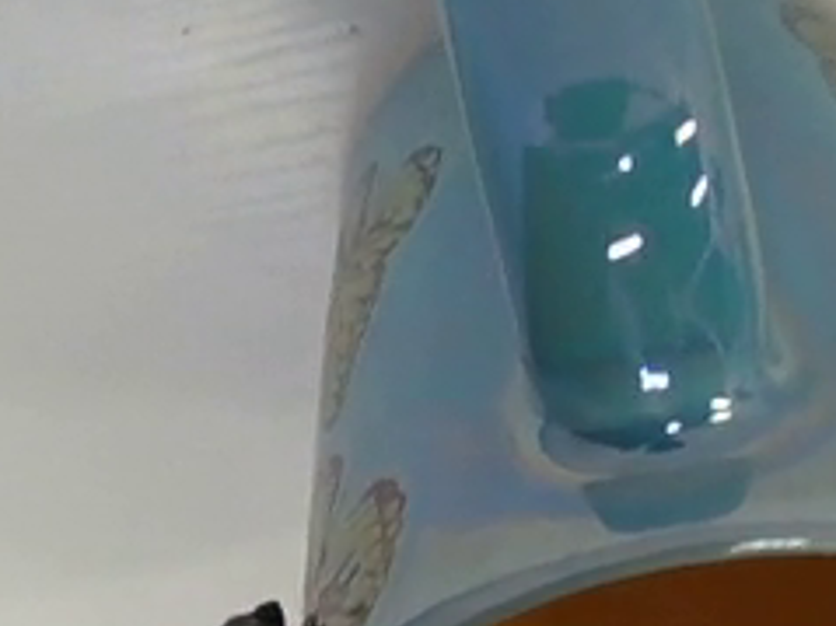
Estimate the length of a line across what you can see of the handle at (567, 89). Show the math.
Real span ≈ 1.8 cm
Edges: (467, 113), (716, 54)
Apparent span = √((716 − 467)² + (113 − 54)²) = 256 px
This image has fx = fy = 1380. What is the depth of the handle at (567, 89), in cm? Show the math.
Depth = focal length × real span ÷ apparent span = 1380 × 1.8 ÷ 256 = 9.7 cm
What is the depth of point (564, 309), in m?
0.100
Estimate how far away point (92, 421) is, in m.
0.248
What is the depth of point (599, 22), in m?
0.093
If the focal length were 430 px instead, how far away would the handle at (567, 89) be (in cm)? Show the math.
Depth = focal length × real span ÷ apparent span = 430 × 1.8 ÷ 256 = 3.0 cm
